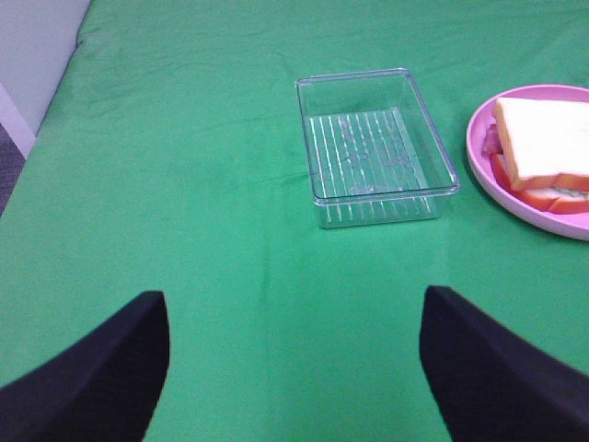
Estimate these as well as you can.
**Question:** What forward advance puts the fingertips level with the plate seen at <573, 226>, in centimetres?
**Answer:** Around 26.2 cm

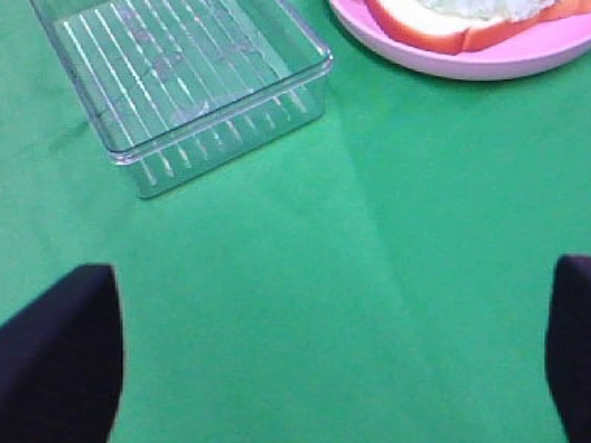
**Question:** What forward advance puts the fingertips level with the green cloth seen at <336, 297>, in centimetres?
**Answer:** Around 22.7 cm

